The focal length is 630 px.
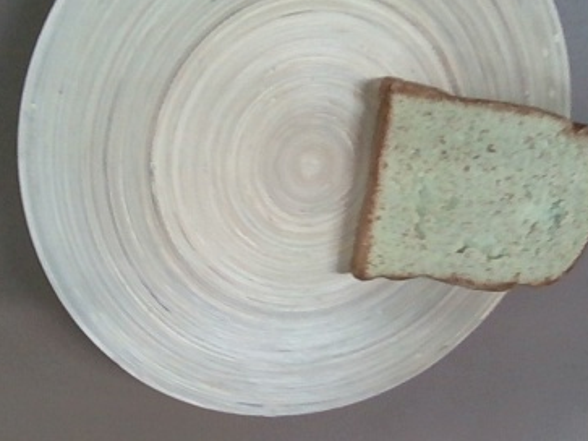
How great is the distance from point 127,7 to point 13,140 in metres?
0.089

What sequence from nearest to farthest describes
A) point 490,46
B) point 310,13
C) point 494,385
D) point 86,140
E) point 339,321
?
point 86,140, point 310,13, point 490,46, point 339,321, point 494,385

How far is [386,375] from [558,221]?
0.144m

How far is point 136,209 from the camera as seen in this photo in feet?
1.086

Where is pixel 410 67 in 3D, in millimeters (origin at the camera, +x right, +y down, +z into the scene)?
(66, -85, 360)

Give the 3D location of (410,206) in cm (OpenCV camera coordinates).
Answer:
(6.8, -0.7, 36.4)

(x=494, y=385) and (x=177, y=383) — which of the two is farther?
(x=494, y=385)

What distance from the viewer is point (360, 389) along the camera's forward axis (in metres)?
0.396

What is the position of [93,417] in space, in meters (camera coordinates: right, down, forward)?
(-0.123, 0.121, 0.380)

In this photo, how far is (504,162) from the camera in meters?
0.358

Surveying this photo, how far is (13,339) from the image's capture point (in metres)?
0.349

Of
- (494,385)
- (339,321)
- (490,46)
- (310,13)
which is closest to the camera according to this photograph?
(310,13)

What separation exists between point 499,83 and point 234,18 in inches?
6.17

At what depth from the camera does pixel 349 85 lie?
1.165ft

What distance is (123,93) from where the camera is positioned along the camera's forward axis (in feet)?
1.007

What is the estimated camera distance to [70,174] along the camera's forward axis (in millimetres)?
303

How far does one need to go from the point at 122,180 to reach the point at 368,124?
14.1cm

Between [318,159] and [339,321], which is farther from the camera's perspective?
[339,321]

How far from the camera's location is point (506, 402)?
497mm

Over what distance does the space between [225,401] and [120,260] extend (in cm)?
10.5

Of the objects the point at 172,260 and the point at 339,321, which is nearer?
the point at 172,260

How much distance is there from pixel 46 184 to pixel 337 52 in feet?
0.533

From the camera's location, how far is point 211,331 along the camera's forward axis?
1.191 feet
